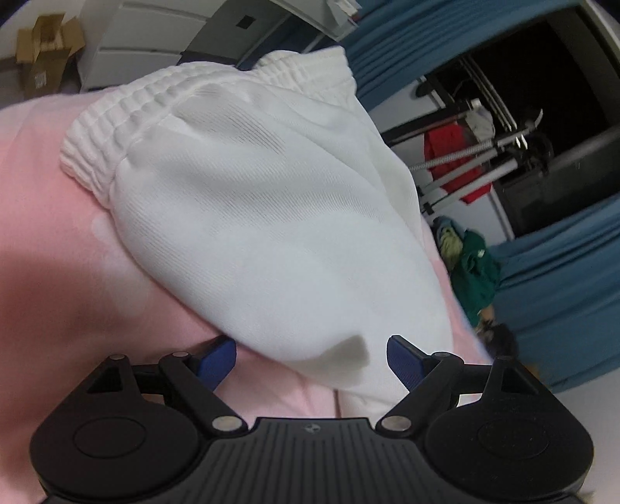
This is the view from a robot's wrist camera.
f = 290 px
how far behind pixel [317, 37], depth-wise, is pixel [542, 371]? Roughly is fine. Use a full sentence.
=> The distance from the camera to pixel [542, 371] minus the distance to pixel [317, 37] comes out to 0.3 metres.
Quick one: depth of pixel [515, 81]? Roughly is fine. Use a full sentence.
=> The range from the camera to pixel [515, 81] is 1.2 metres.
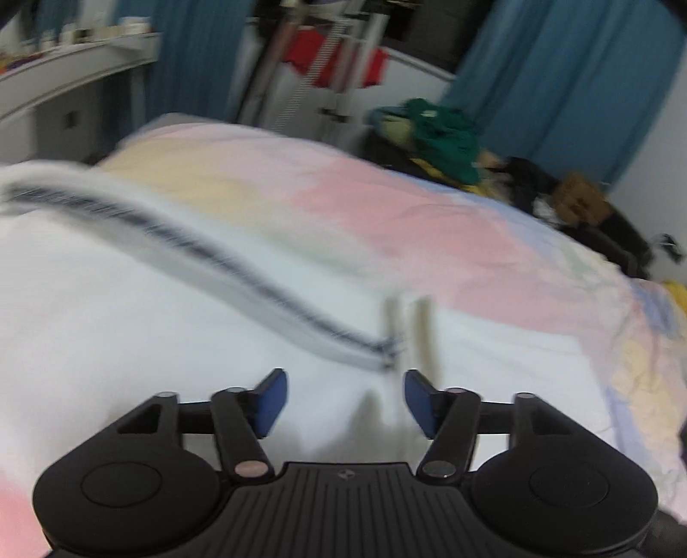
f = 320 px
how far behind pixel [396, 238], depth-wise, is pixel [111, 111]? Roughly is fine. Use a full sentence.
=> The distance from the camera to pixel [111, 111] minus the distance to pixel [396, 238] comes out to 0.8 metres.
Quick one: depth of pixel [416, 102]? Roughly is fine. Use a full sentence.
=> The range from the camera to pixel [416, 102] is 1.2 metres.
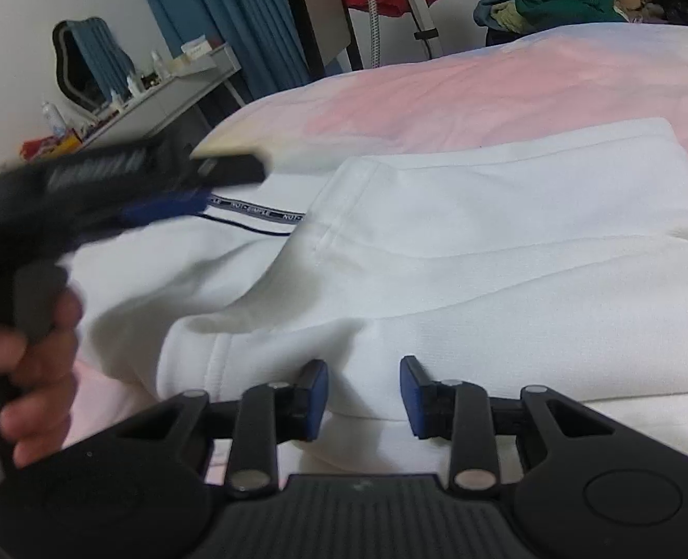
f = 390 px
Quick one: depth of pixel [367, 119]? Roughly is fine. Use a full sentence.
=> The range from the camera to pixel [367, 119] is 0.5 metres.
